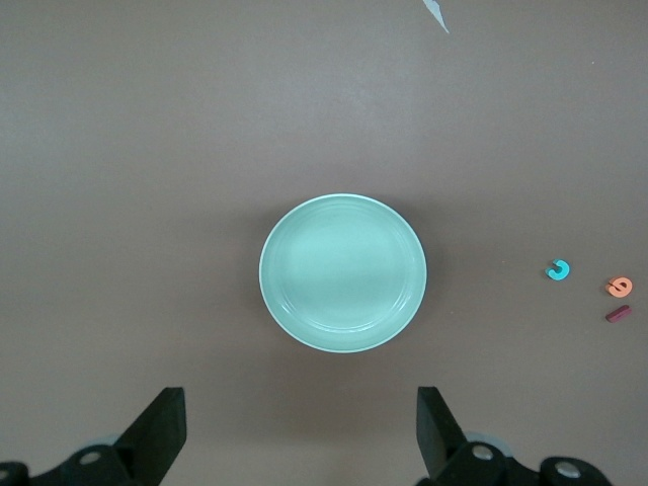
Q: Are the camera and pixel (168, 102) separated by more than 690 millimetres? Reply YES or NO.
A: NO
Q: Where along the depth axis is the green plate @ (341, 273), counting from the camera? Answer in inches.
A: 19.1
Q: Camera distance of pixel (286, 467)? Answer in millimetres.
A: 566
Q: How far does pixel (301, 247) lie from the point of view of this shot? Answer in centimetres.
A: 47.7
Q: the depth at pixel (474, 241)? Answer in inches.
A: 18.6
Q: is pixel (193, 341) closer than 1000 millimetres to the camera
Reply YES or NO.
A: YES
